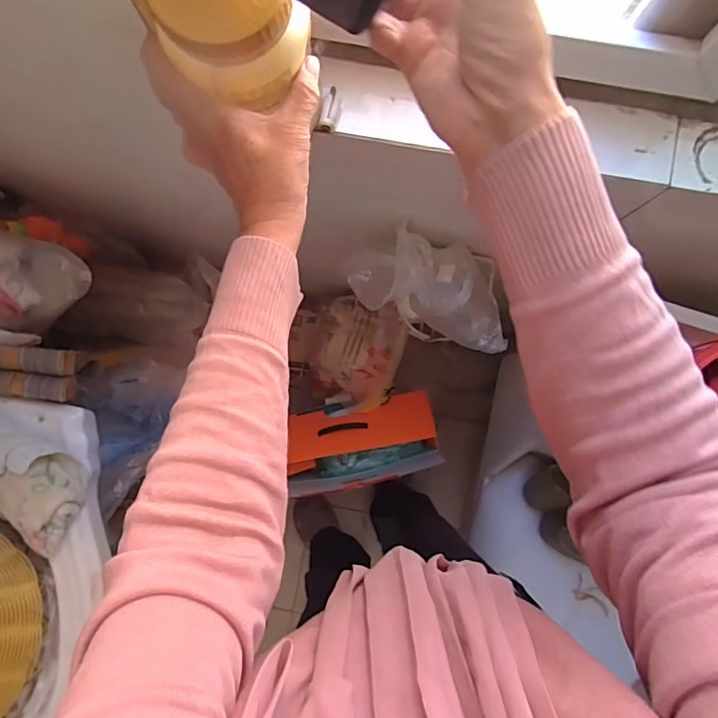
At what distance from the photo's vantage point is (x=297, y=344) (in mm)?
1234

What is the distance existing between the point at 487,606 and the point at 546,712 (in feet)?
0.278

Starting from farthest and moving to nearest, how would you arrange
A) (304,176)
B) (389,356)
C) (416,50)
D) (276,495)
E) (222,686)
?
(389,356) → (304,176) → (276,495) → (416,50) → (222,686)

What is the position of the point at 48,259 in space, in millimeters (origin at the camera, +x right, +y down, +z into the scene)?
(-416, -133, 673)

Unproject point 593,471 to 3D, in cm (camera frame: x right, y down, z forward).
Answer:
(13.4, 6.4, 28.6)

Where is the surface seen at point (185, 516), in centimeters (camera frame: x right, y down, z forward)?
(-9.9, 9.0, 28.7)

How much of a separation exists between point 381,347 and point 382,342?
0.011m

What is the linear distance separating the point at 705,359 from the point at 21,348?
2.577 feet

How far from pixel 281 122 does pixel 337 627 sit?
1.155 ft

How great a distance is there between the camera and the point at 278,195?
0.354 metres

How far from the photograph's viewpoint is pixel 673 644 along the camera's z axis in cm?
21.2

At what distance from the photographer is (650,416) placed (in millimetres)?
259

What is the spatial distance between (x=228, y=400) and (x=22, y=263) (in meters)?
0.510

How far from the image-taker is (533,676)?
24.8 cm

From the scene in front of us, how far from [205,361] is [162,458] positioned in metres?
0.066

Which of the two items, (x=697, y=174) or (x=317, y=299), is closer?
(x=697, y=174)

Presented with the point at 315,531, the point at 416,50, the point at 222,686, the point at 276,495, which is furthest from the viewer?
the point at 315,531

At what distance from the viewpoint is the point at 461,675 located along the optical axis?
10.97 inches

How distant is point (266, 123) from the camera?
13.97 inches

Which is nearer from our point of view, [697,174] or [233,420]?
[233,420]

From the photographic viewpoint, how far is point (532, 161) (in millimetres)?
245

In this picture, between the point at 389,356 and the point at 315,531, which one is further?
the point at 315,531

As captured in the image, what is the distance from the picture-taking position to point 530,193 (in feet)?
0.826
